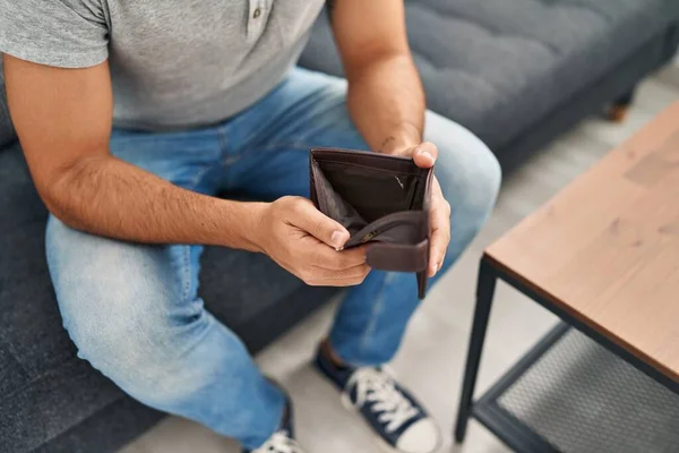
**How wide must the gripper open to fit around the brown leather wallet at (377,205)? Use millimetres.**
99 millimeters

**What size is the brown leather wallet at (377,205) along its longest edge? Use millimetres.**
139 millimeters

